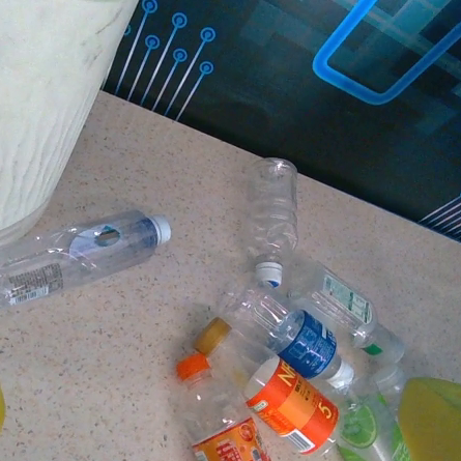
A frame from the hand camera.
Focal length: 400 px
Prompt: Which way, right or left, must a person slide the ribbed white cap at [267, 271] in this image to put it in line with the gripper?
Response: left

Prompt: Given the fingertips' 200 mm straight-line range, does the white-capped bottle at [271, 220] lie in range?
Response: no

